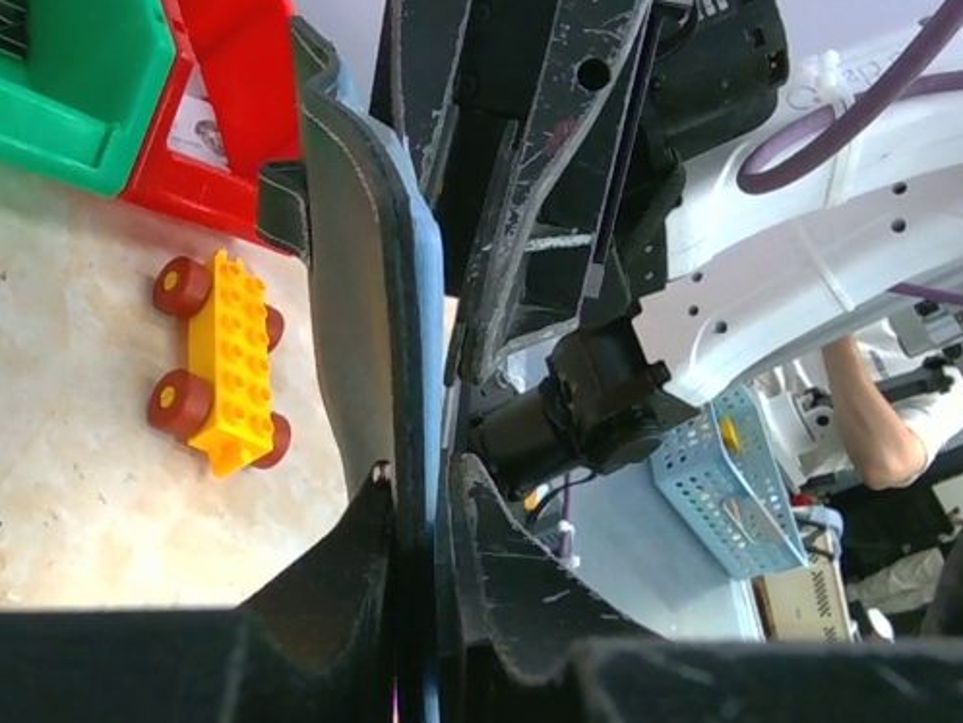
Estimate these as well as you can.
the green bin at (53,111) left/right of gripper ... left
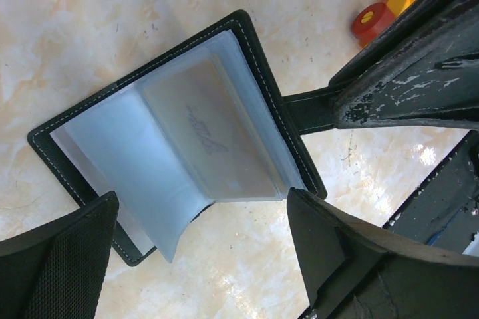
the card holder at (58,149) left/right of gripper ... left
